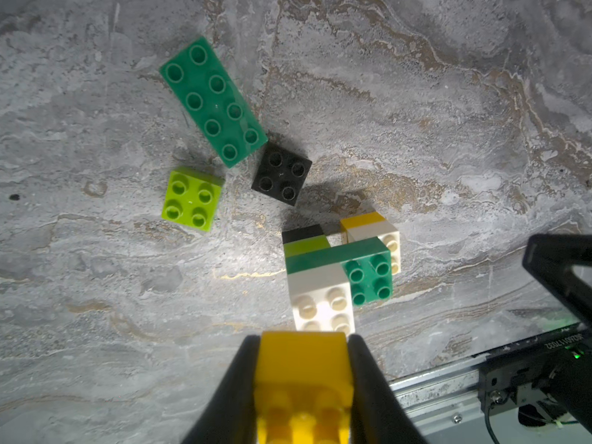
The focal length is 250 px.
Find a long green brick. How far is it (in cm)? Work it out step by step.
Location: (197, 79)
Edges: (192, 118), (236, 87)
Size in the image = sqrt((236 - 192)^2 + (118 - 87)^2) = 54 px
Actual size: about 3.2 cm
Depth = focal length * actual size / size in the image = 250 * 3.2 / 54 = 14.8 cm
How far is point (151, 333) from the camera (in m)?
0.210
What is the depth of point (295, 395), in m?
0.066
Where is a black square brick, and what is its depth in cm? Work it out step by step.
Location: (284, 168)
Edges: (259, 165), (303, 183)
Size in the image = sqrt((303 - 259)^2 + (183 - 165)^2) = 48 px
Actual size: about 3.1 cm
Depth = focal length * actual size / size in the image = 250 * 3.1 / 48 = 16.1 cm
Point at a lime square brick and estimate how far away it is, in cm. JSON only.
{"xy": [192, 196], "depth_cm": 16.3}
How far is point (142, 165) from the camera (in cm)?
17.1
